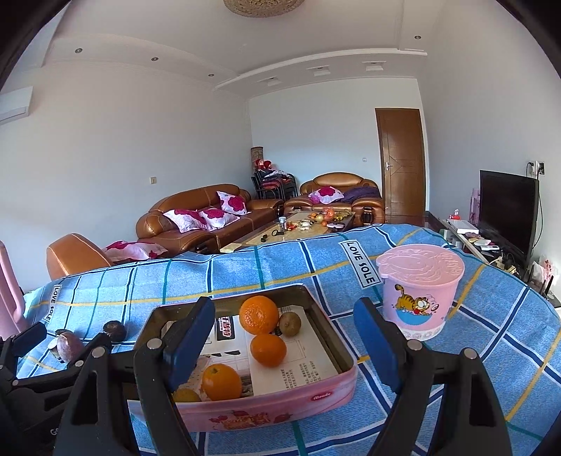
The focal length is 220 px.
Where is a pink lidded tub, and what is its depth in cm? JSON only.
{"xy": [419, 291], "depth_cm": 16.9}
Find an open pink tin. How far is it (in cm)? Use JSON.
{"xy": [325, 396], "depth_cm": 12.7}
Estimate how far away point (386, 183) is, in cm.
366.0
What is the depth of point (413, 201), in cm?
355.8
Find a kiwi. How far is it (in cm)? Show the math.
Location: (290, 323)
Opposite edges: (279, 321), (301, 327)
Size in pixels = √((301 - 279)² + (327 - 321)²) = 23 px
Physical size ≈ 2.6 cm
Depth = focal length · physical size / size in pixels = 220 · 2.6 / 23 = 24.9 cm
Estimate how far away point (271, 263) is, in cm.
33.0
